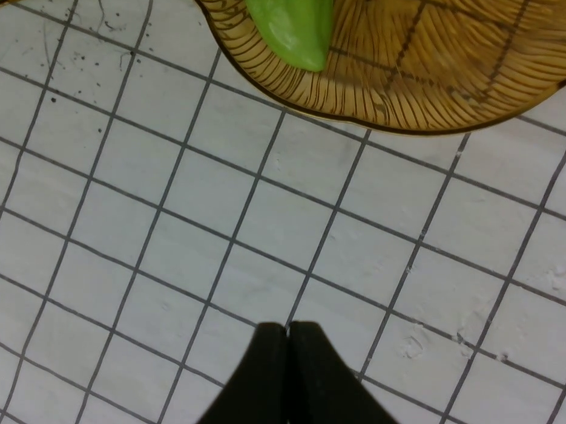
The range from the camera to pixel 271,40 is 10.7 in.
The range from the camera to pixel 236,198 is 12.4 in.
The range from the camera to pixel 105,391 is 13.0 in.
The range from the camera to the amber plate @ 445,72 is 11.5 in.
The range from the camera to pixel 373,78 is 11.7 in.
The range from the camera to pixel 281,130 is 12.2 in.
